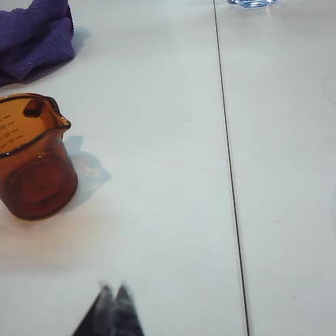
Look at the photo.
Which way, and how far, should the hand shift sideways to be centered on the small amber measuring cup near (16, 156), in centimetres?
6.4 centimetres to the left.
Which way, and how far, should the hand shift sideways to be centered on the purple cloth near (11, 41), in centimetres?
12.7 centimetres to the left.
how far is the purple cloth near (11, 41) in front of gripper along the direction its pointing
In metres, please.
About 0.281 metres.
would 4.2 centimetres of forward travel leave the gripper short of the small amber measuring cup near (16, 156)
Yes.
